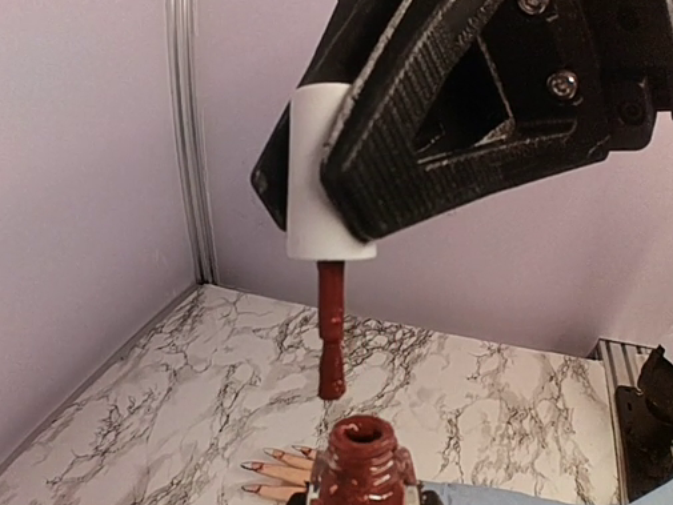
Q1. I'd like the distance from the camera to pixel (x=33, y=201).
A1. 49.0 centimetres

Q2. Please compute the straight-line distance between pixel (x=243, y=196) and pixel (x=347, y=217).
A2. 72.1 centimetres

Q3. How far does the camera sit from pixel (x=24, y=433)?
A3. 48.7 centimetres

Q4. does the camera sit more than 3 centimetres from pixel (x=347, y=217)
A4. yes

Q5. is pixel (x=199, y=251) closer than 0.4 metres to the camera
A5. no

